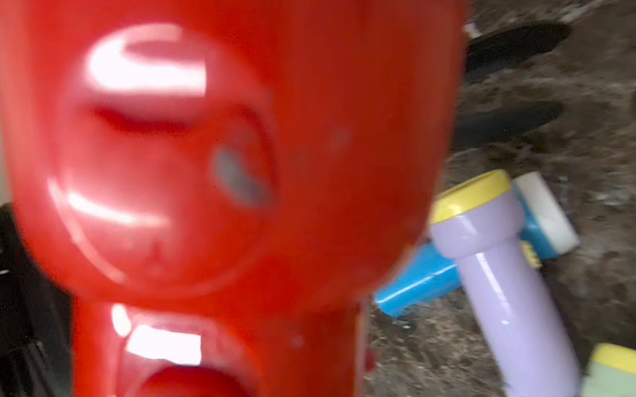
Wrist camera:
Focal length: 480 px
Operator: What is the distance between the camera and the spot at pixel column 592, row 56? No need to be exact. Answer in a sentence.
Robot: The range from the camera to the spot at pixel column 592, row 56 is 0.37 m.
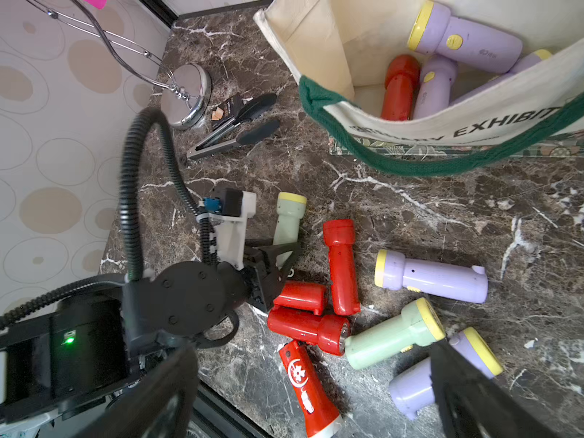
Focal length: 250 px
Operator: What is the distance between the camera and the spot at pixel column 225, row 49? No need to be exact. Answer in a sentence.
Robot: The range from the camera to the spot at pixel column 225, row 49 is 0.57 m.
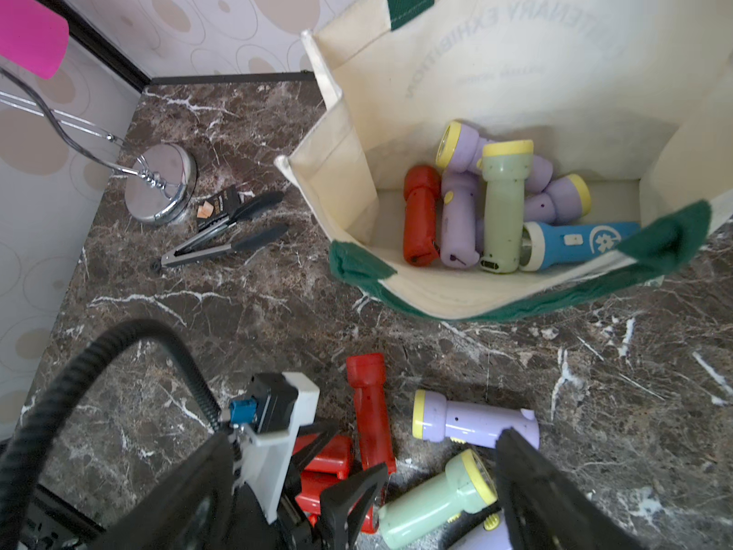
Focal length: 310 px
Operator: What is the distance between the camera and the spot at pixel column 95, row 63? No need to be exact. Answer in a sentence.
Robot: The range from the camera to the spot at pixel column 95, row 63 is 0.61 m.
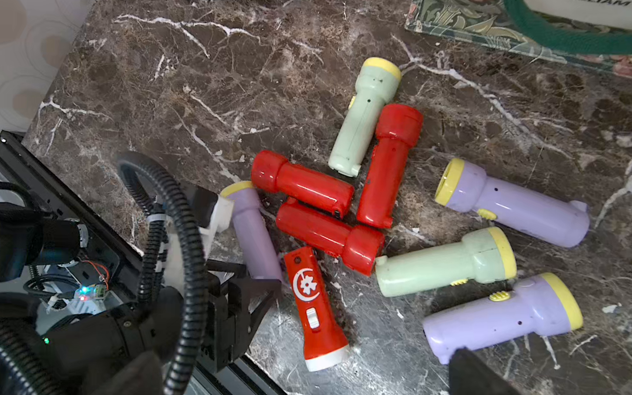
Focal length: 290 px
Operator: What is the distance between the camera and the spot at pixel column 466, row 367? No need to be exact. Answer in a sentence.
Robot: The range from the camera to the spot at pixel column 466, row 367 is 0.09 m.
